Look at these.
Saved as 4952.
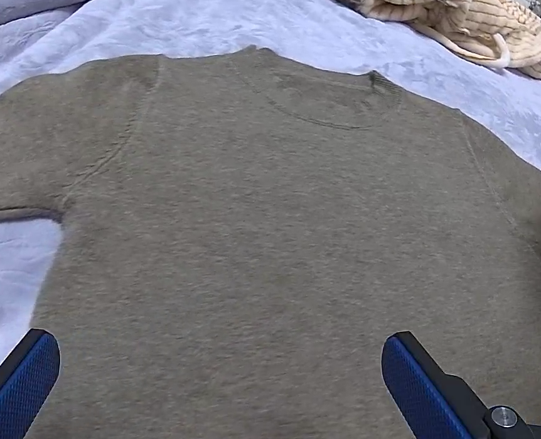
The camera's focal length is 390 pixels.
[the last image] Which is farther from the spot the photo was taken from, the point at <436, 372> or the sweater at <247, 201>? The sweater at <247, 201>.
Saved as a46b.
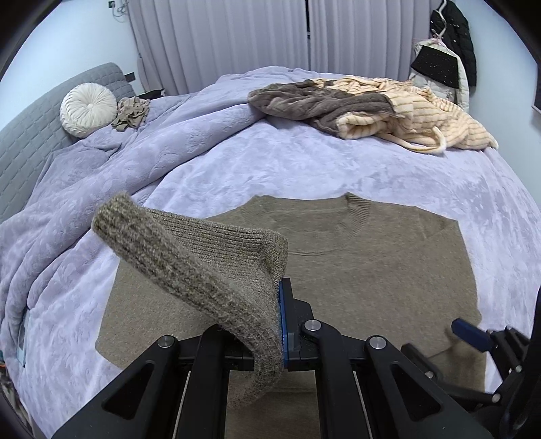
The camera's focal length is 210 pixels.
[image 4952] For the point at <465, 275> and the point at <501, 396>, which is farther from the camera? The point at <465, 275>.
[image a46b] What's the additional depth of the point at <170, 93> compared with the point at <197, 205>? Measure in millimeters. 1137 mm.
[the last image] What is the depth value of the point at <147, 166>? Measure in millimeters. 368 mm.
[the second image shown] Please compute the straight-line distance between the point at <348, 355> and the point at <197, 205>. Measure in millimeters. 318 mm.
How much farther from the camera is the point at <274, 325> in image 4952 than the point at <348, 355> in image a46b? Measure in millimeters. 162 mm.
